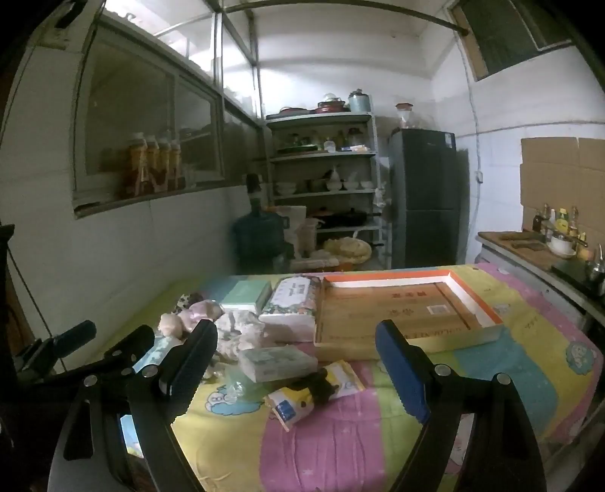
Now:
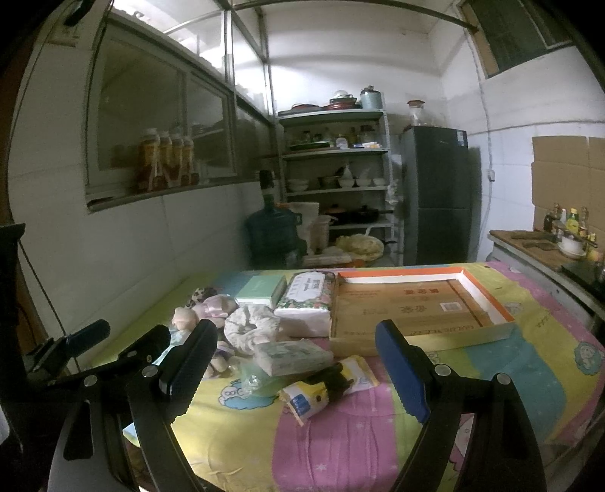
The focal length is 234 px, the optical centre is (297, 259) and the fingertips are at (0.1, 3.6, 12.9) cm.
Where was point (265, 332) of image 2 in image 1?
[249, 338]
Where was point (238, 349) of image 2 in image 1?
[223, 355]
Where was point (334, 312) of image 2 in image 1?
[319, 316]
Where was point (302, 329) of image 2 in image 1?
[287, 335]
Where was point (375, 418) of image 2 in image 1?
[361, 423]
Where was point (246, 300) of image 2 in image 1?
[231, 306]
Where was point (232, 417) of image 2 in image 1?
[219, 423]
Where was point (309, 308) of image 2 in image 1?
[293, 314]
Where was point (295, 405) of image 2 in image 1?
[280, 411]
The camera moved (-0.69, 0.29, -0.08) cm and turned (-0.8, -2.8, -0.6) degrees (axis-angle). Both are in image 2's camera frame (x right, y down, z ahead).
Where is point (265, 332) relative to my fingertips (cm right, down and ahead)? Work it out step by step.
Same point in image 1: (249, 338)
Lens distortion: small
Without the rotation = (249, 338) rotated by (0.8, 2.8, 0.6) degrees = (260, 333)
Shift in x = 260 - 265 = -5 px, too small to triangulate
Depth ≈ 28.5 cm
Right of the camera ≈ -4.1 cm
Down from the camera ≈ 9.3 cm
Offset = (right, down, depth) - fingertips = (-4.1, 9.3, 28.5) - (0.1, 3.6, 12.9) = (-4.2, 5.7, 15.6) cm
Between the fingers? no
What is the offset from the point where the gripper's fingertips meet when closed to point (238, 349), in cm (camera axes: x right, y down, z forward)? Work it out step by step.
Same point in image 1: (223, 355)
Lens distortion: too large to triangulate
Depth ≈ 29.4 cm
Right of the camera ≈ -8.0 cm
Down from the camera ≈ 12.3 cm
Offset = (right, down, depth) - fingertips = (-8.0, 12.3, 29.4) - (0.1, 3.6, 12.9) = (-8.1, 8.7, 16.5) cm
Between the fingers? no
